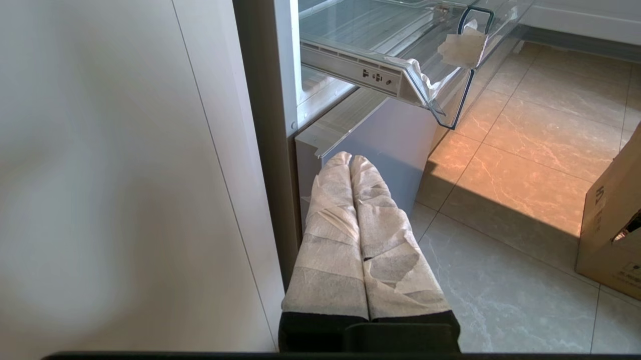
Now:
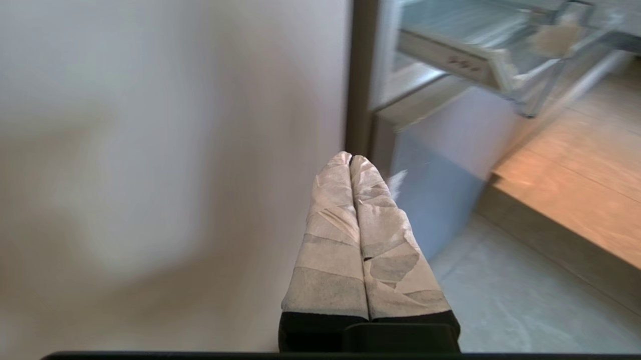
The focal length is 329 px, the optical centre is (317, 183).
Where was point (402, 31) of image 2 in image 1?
[306, 44]
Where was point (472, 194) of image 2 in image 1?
[411, 190]
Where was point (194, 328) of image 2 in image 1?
out of view
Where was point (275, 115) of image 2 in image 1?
[167, 167]
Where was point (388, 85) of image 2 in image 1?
[302, 106]
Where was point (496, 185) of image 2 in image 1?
[433, 173]
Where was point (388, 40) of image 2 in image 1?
[292, 59]
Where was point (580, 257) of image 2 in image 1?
[515, 229]
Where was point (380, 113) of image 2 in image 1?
[300, 137]
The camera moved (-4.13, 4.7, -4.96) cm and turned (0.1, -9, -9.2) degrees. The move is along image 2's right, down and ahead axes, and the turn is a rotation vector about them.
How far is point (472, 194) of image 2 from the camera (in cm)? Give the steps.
In image 1: (411, 190)
Lens distortion: small
Corrected for the turn = (411, 190) rotated by (-0.1, 9, 9.2) degrees = (467, 211)
Parallax in y = 211 - 194 = 17 px
Pixels from centre = 211 - 183 = 28 px
Depth = (focal length × move down - pixels from centre × move ahead) / parallax = (329 × 4.7 - 28 × (-4.96)) / 17 = (1546.3 - (-138.88)) / 17 = 1685.18 / 17 = 99.1 cm
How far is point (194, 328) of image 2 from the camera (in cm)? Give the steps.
In image 1: out of view, so can't triangulate
Estimated depth ≈ 52.1 cm
